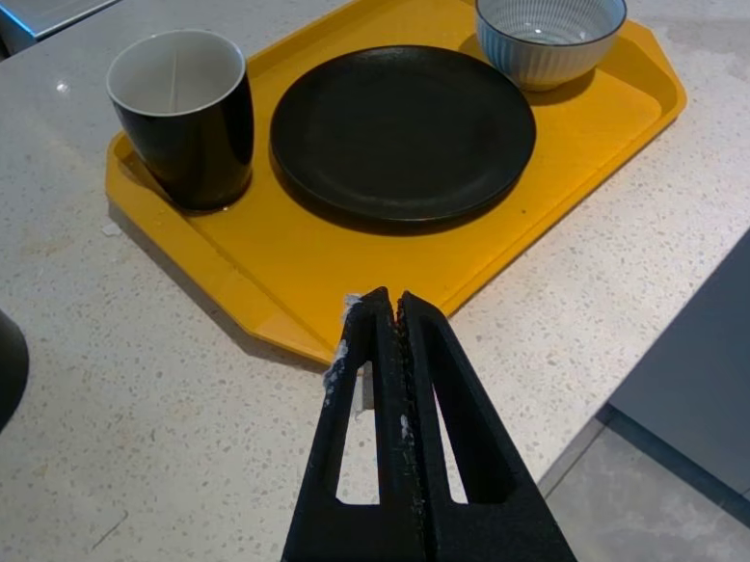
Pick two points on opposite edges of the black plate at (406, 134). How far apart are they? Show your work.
True span ≈ 20.1 cm
Edges: (271, 134), (535, 134)
Span in the image = 535 - 271 = 264 px
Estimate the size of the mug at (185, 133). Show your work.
True span ≈ 11.9 cm
Edges: (169, 32), (198, 210)
Span in the image = √((198 - 169)² + (210 - 32)²) = 180 px
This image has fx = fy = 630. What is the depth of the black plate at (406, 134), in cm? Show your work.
Distance = focal length × true span / span in the image = 630 × 20.1 / 264 = 48.0 cm
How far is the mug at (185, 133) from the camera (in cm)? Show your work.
Distance = focal length × true span / span in the image = 630 × 11.9 / 180 = 41.6 cm
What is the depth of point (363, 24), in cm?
59.4
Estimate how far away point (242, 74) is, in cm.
39.4
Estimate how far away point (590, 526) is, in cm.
114.9
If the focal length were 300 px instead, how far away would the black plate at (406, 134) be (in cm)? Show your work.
Distance = focal length × true span / span in the image = 300 × 20.1 / 264 = 22.8 cm
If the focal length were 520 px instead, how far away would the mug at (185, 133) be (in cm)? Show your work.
Distance = focal length × true span / span in the image = 520 × 11.9 / 180 = 34.4 cm
